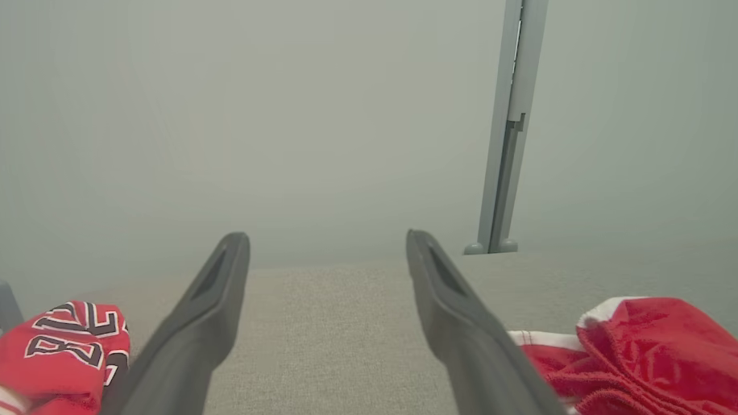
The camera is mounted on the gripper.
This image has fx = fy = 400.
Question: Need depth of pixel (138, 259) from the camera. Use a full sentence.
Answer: Pixel (138, 259) sits 72.1 cm from the camera.

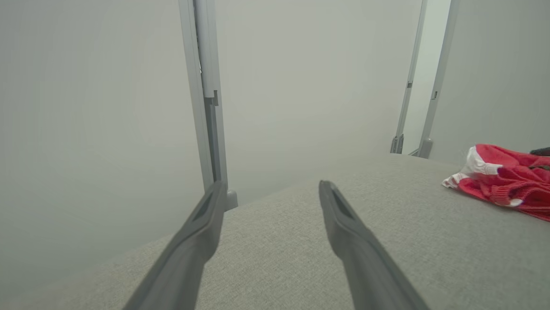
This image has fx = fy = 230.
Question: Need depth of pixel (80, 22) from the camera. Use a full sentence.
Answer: Pixel (80, 22) sits 36.3 cm from the camera.

